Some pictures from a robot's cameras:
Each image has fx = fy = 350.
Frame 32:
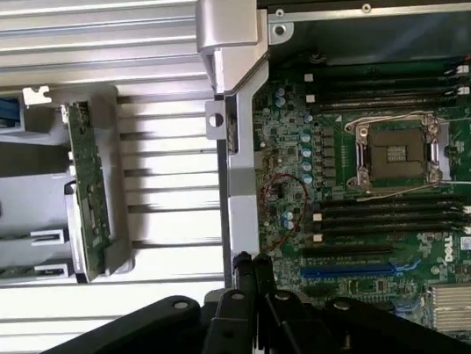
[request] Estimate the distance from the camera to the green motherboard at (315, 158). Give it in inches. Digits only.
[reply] 13.9
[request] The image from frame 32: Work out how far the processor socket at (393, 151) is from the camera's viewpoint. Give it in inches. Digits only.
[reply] 13.8
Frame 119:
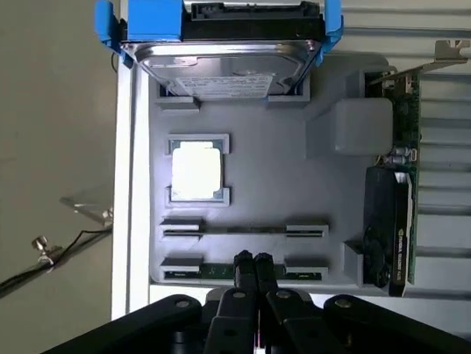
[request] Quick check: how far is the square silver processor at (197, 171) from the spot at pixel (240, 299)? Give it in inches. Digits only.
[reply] 7.9
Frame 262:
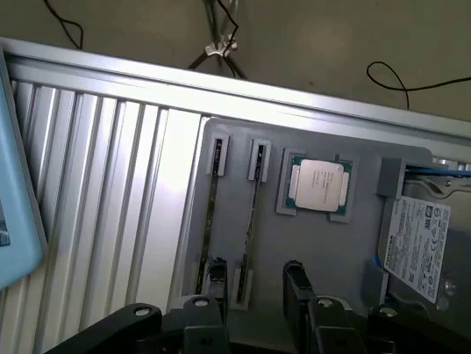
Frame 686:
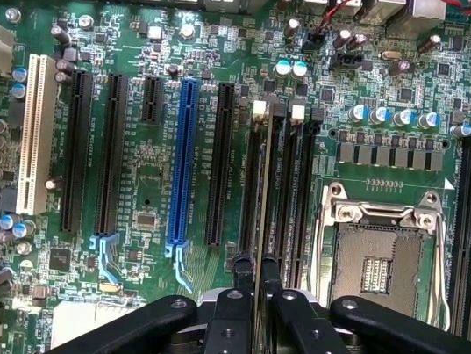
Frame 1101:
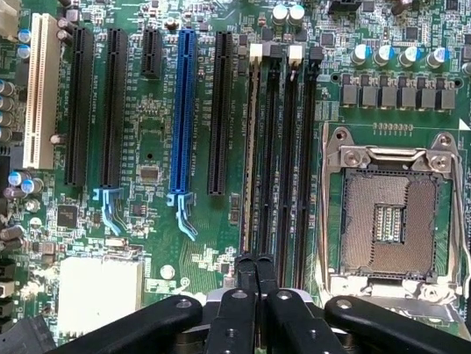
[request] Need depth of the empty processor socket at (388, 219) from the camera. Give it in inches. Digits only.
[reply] 7.5
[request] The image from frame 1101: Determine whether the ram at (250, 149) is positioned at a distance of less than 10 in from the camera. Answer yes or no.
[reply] yes
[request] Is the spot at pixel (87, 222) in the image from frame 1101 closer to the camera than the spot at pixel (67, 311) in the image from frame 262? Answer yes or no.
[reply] yes
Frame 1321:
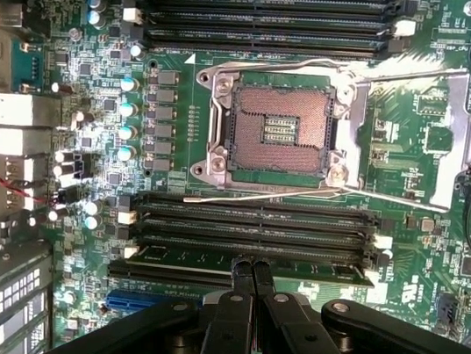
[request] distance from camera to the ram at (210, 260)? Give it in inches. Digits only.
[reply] 7.9
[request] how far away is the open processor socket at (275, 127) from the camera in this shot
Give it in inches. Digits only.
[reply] 8.1
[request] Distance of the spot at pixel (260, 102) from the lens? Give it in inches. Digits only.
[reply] 8.0
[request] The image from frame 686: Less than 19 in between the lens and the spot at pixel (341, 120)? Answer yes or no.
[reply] yes
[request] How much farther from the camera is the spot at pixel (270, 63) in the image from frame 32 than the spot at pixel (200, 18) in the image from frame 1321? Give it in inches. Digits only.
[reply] 4.5
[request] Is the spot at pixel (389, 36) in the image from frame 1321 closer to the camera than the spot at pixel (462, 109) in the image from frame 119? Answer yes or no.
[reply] yes
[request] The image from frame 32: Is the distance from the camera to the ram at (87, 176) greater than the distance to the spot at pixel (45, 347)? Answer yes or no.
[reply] no
